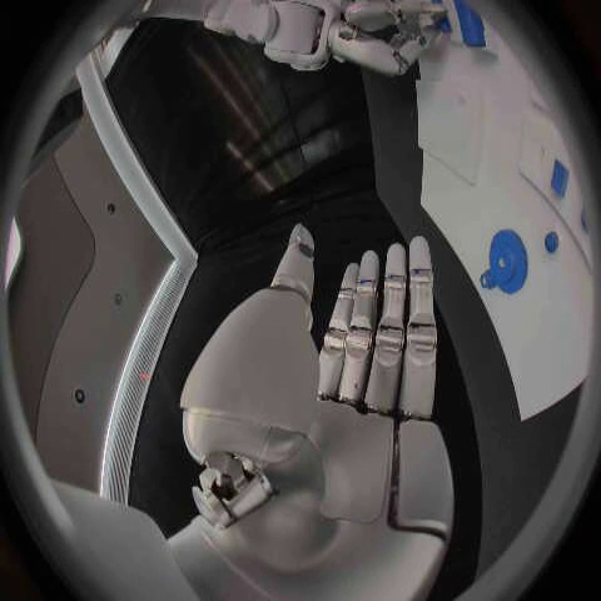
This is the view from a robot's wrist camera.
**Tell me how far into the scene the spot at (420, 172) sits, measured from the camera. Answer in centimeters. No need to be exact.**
28 cm.

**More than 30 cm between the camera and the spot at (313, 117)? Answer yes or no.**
Yes

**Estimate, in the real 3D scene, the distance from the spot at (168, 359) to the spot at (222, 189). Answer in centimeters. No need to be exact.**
I get 116 cm.

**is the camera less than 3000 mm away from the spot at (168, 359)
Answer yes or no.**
Yes

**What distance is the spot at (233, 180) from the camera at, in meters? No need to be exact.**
1.00 m or so.

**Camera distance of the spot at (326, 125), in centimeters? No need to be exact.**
Depth: 70 cm.

